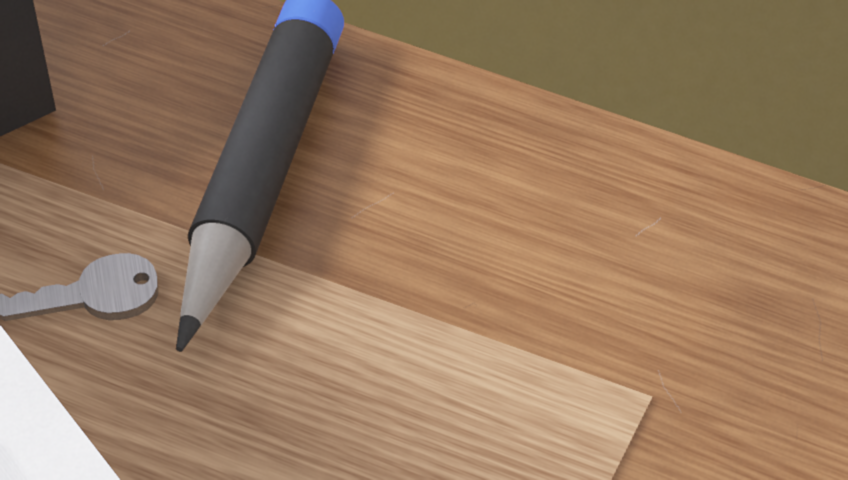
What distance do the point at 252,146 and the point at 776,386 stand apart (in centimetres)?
14.0

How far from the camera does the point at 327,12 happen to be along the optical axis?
51.4 centimetres

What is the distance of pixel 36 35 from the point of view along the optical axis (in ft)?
1.608

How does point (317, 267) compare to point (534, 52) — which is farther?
point (534, 52)

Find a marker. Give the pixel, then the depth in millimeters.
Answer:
(257, 156), 475 millimeters

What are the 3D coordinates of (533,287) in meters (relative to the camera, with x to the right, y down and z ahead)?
(0.027, 0.012, 0.469)

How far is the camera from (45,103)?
1.662ft

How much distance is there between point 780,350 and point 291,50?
0.148 meters

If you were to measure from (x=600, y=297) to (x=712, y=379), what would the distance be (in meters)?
0.035

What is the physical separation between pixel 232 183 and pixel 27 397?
0.585ft

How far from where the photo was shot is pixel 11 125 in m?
0.504

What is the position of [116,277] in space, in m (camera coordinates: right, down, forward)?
(-0.075, 0.009, 0.467)

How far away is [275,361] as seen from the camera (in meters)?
0.453

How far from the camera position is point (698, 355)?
45.4cm

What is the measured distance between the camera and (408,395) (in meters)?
0.446

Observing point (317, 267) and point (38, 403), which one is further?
point (317, 267)

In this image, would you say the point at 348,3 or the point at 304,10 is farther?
the point at 348,3

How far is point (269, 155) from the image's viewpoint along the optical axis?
1.567 feet
